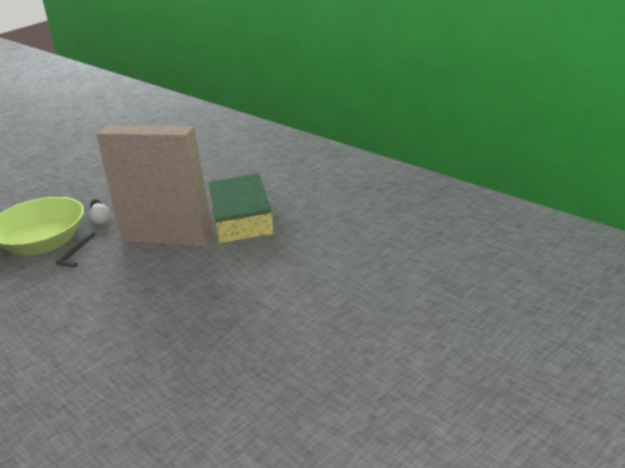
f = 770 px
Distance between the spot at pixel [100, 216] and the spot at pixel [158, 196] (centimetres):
11.2 centimeters
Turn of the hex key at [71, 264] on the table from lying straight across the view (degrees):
69 degrees
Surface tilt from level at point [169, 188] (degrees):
90 degrees
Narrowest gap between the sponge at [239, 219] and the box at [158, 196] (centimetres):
0.5 centimeters
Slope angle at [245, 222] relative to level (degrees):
89 degrees
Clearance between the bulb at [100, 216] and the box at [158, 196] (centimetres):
3.6 centimeters
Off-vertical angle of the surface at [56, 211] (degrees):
35 degrees
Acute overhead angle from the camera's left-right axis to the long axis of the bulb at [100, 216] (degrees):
65 degrees
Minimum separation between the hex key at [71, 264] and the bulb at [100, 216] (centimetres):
1.8 centimeters
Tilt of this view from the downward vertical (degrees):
60 degrees
